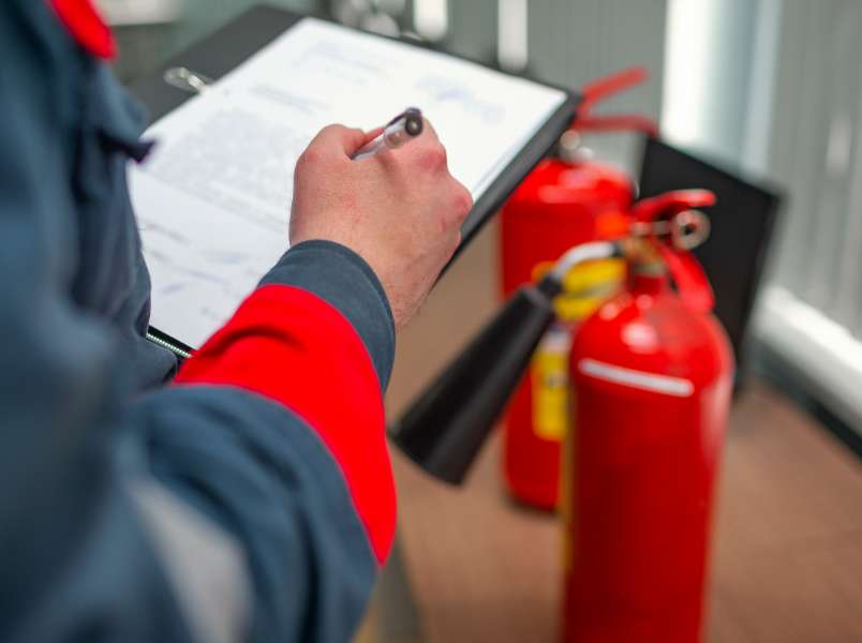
Question: Along whichever side is longest, how long is the white paper at pixel 262,147, in metres? Return JSON.
Answer: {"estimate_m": 0.30}

Question: Along whichever side is longest, how long is the red fire extinguisher at pixel 523,260, in metres? Return JSON.
Answer: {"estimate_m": 0.44}

Question: Distance from the red fire extinguisher at pixel 523,260 to the white paper at pixel 262,147, in metres? Return JSON.
Answer: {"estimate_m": 0.55}

Question: As seen in the photo, which lies farther from the camera: the red fire extinguisher at pixel 523,260 or the white paper at pixel 262,147? Return JSON.
Answer: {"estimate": "red fire extinguisher"}

